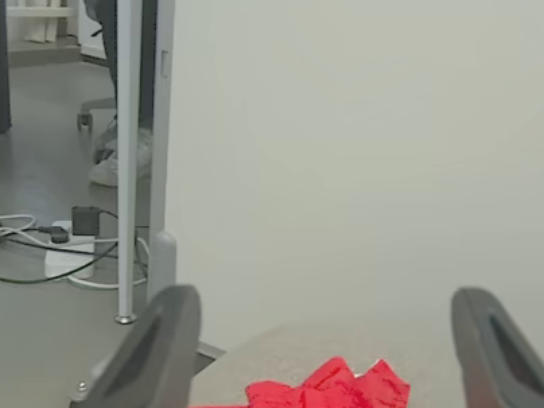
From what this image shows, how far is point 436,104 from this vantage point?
2.493ft

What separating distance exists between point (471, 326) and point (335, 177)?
2.506 feet

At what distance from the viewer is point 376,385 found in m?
0.419

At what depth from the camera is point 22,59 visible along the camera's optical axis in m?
3.334

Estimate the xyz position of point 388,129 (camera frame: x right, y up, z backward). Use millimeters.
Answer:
(141, 89, -799)

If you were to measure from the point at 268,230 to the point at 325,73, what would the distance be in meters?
0.235

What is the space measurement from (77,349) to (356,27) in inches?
28.27

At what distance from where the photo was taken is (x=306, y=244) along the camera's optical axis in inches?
35.40

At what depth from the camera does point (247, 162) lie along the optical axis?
91.6 cm

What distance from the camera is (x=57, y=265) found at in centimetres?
140.8

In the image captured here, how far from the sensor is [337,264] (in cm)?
88.1

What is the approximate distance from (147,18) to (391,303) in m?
0.630

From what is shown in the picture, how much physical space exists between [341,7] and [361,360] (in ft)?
1.478

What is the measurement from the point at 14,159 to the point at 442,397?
1.853 meters

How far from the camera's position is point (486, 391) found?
0.259 feet

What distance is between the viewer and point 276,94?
2.841 ft

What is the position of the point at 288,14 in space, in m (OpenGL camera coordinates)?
(0.022, 0.231, -0.829)

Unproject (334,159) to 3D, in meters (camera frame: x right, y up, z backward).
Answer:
(0.080, 0.055, -0.846)
